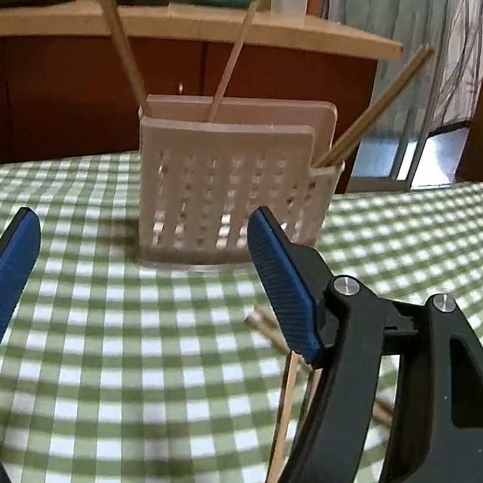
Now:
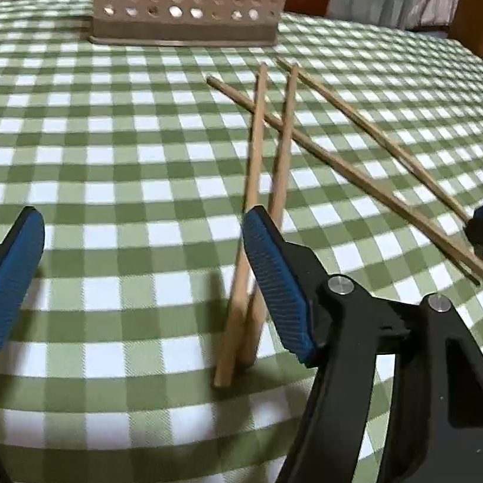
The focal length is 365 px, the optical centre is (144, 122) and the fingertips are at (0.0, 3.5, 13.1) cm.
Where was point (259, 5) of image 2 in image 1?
[301, 226]
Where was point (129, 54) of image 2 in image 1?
[175, 281]
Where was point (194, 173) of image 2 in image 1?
[227, 393]
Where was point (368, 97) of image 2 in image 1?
[400, 283]
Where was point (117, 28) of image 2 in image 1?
[164, 256]
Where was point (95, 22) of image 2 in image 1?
[142, 247]
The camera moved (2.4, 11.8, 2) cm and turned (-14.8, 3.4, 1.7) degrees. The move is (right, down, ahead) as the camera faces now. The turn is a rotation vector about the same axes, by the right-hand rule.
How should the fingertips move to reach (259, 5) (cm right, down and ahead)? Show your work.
In image 1: (301, 226)
Lens distortion: too large to triangulate
Estimated depth ≈ 31.1 cm
Right of the camera ≈ 10.5 cm
Down from the camera ≈ -10.7 cm
From the fingertips = (right, down, depth) - fingertips = (10.5, -10.7, 31.1) - (0.0, 3.5, 13.1) = (10.5, -14.2, 18.0) cm
Between the fingers? no
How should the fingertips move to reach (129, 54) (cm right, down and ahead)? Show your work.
In image 1: (175, 281)
Lens distortion: too large to triangulate
Estimated depth ≈ 31.0 cm
Right of the camera = (x - centre x) * depth / focal length = (129 - 144) * 31.0 / 365 = -1.3 cm
Down from the camera = (y - centre y) * depth / focal length = (54 - 122) * 31.0 / 365 = -5.8 cm
From the fingertips = (right, down, depth) - fingertips = (-1.3, -5.8, 31.0) - (0.0, 3.5, 13.1) = (-1.3, -9.3, 17.9) cm
Between the fingers? no
